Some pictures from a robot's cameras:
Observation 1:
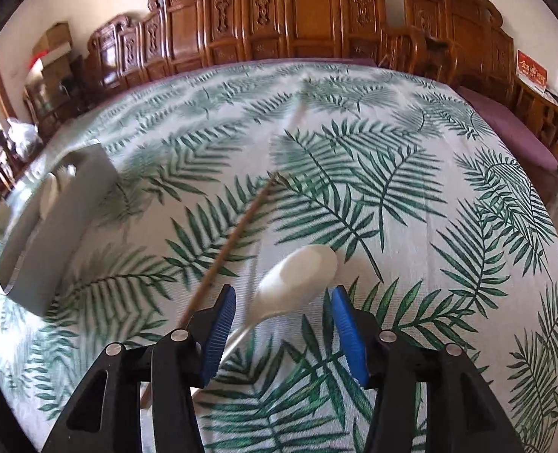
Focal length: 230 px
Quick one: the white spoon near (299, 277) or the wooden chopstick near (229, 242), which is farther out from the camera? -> the wooden chopstick
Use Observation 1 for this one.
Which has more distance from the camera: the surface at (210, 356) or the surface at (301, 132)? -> the surface at (301, 132)
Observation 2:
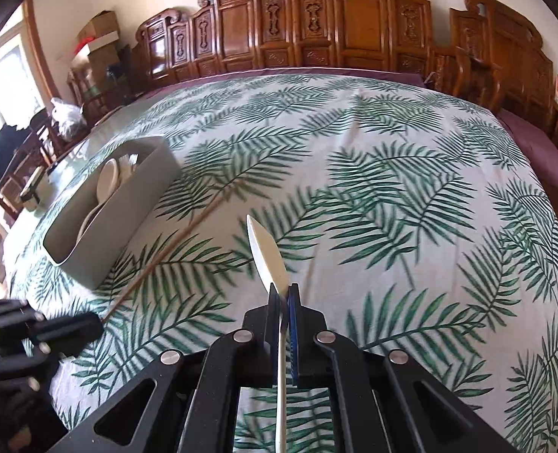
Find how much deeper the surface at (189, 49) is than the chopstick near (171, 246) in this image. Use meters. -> 0.921 m
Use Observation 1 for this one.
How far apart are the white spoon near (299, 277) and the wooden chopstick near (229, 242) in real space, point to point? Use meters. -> 0.060 m
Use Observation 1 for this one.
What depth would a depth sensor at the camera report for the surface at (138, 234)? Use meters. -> 0.176 m
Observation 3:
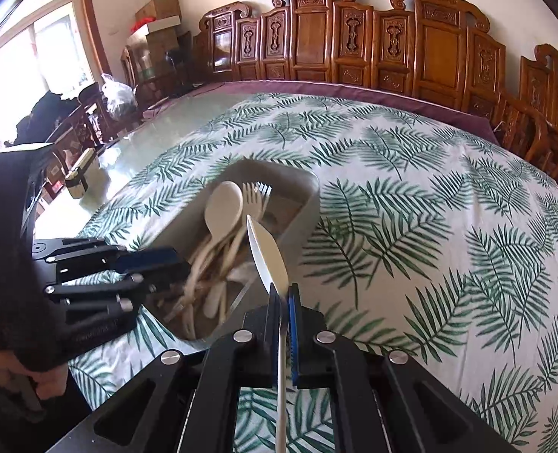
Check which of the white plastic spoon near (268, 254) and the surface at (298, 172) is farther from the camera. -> the surface at (298, 172)
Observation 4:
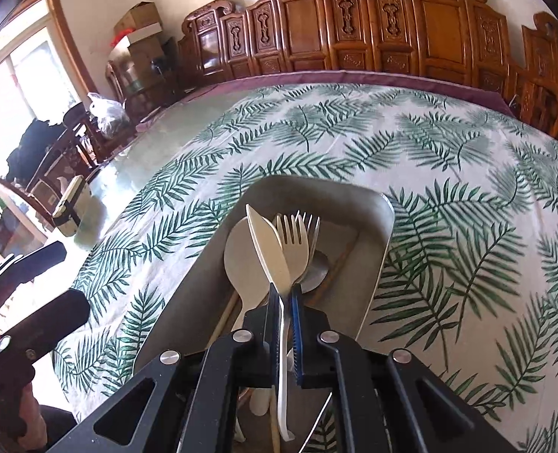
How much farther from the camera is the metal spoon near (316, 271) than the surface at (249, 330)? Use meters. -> 0.106 m
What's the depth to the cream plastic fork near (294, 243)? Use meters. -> 0.169 m
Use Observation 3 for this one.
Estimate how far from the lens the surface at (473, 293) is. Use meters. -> 0.175 m
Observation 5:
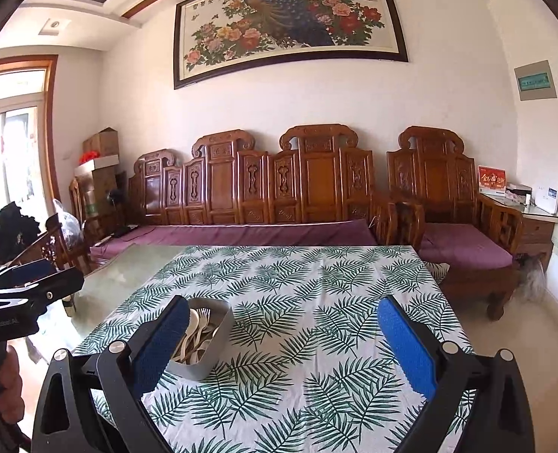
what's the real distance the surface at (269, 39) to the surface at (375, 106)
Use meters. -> 0.916 m
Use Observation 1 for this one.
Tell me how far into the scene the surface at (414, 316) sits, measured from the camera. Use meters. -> 0.115 m
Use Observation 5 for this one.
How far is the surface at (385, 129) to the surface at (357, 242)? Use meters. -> 0.818 m
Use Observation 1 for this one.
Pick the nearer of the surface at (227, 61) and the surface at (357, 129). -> the surface at (357, 129)
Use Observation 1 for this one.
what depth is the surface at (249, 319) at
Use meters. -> 0.126 m
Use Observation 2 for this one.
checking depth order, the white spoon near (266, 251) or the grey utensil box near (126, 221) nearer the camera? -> the white spoon
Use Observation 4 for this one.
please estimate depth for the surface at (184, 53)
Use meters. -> 1.318 m
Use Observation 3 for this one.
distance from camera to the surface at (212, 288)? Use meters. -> 0.214 m
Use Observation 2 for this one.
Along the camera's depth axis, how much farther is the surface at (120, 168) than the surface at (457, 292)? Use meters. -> 0.119 m
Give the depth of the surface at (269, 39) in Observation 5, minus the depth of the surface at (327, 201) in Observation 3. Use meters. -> 0.998 m
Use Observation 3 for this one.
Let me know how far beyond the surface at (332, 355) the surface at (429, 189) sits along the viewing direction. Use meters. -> 0.216 m
